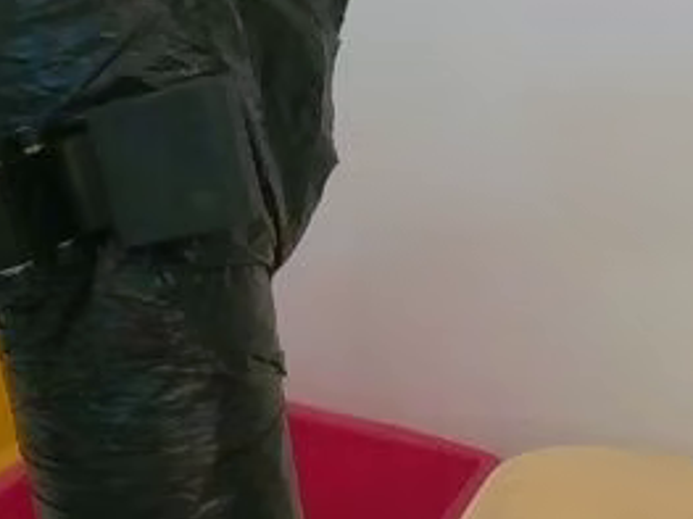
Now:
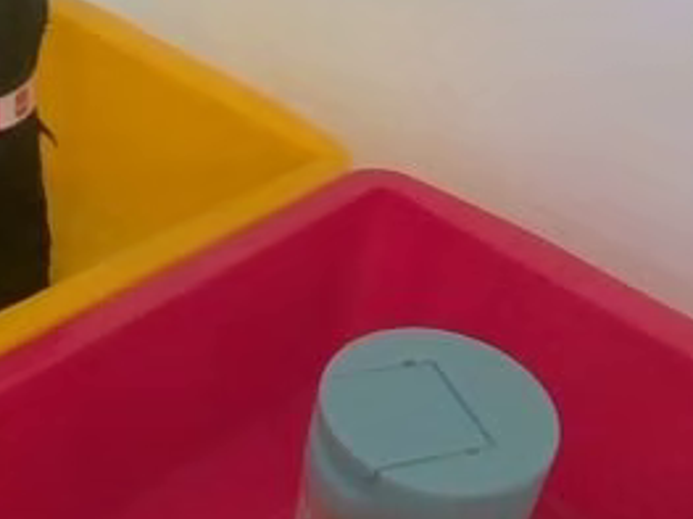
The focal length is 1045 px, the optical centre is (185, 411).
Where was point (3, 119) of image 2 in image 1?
out of view
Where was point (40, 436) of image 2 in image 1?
out of view
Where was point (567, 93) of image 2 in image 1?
hidden
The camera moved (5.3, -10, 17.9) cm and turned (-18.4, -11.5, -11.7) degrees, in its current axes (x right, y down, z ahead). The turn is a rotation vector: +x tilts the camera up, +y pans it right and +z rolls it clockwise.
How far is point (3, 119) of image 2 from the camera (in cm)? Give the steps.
Match in image 1: out of view, so can't triangulate
Depth ≈ 29.9 cm
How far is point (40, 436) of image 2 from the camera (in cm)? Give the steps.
Match in image 1: out of view, so can't triangulate
Depth ≈ 24.6 cm
